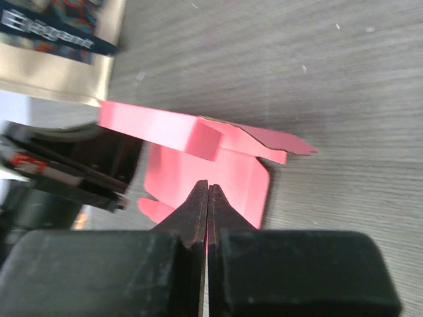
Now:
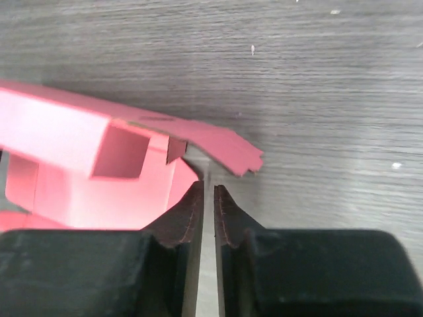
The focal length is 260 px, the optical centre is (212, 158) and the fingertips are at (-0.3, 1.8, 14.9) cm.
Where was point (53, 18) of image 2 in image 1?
[175, 69]
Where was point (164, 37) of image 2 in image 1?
[242, 70]
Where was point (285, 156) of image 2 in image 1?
[335, 150]
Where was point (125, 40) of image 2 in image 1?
[217, 76]
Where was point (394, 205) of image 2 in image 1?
out of view
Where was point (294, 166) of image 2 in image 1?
[343, 157]
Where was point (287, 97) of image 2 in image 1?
[334, 101]
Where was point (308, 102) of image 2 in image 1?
[352, 103]
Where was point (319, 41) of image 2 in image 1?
[358, 55]
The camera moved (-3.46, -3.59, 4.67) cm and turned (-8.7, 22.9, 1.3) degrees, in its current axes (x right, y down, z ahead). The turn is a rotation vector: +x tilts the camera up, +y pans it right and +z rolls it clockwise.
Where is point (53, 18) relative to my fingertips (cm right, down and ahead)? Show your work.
Same point in image 1: (175, 69)
Lens distortion: small, but the shift is too small to rely on once the turn is undone
Estimated depth ~ 18.5 cm
Right of the camera ~ -11.5 cm
Down from the camera ~ -10.1 cm
From the fingertips = (right, down, depth) - fingertips = (-11.5, -10.1, 18.5) - (-0.3, 1.8, 14.9) = (-11.2, -11.9, 3.6) cm
Would the fingertips close on that exact spot? no
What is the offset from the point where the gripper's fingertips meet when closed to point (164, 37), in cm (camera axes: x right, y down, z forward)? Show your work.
Same point in image 1: (242, 70)
Lens distortion: small
Without the rotation = (242, 70) rotated by (8.7, -22.9, -1.3) degrees = (131, 19)
Shift in x = 131 - 164 = -33 px
Pixels from centre = 131 - 212 = -81 px
Depth = (focal length * move right - pixels from centre * move ahead) / shift = (260 * (-3.46) - (-81) * 4.67) / (-33) = (-899.6 - (-378.27)) / (-33) = -521.33 / (-33) = 15.8 cm
Right of the camera = (x - centre x) * depth / focal length = (164 - 212) * 15.8 / 260 = -2.9 cm
Down from the camera = (y - centre y) * depth / focal length = (37 - 158) * 15.8 / 260 = -7.4 cm
From the fingertips = (right, down, depth) - fingertips = (-2.9, -7.4, 15.8) - (-0.3, 1.8, 14.9) = (-2.6, -9.2, 0.9) cm
Would the fingertips close on that exact spot? no
